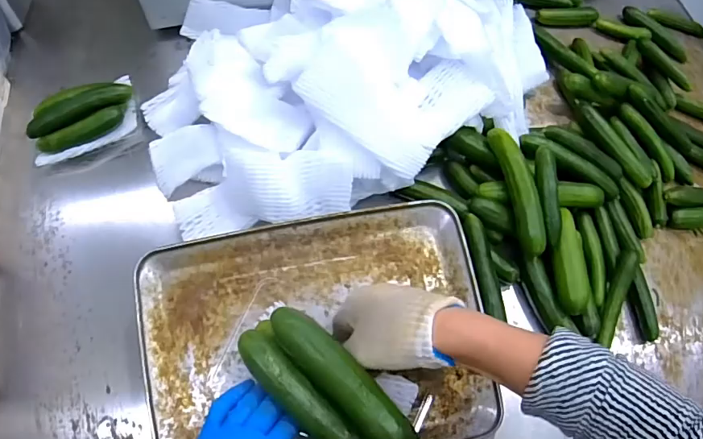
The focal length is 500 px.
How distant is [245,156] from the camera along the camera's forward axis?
21.53 inches

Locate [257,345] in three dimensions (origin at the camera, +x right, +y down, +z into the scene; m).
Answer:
(-0.076, 0.102, 0.385)

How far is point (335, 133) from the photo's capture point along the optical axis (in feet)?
1.789

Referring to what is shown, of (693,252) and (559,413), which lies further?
(693,252)

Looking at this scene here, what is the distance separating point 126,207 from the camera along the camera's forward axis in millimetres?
615

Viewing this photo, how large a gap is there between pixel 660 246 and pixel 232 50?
26.88 inches

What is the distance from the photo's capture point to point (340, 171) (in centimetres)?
52.7

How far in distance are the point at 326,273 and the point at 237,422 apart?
170 millimetres

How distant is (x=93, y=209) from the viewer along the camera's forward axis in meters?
0.613

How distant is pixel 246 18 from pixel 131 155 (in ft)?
0.883

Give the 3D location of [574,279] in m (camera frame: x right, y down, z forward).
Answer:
(0.270, 0.062, 0.548)

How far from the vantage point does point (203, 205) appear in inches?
23.48

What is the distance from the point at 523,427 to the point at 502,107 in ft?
1.266

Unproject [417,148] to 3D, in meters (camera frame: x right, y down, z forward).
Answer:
(0.072, -0.079, 0.535)

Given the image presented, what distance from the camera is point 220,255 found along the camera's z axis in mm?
478

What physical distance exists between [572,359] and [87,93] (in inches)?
26.97

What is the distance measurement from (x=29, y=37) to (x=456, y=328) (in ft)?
3.074

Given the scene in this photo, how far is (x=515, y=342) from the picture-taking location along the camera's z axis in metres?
0.331

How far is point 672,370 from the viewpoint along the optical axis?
1.906 ft
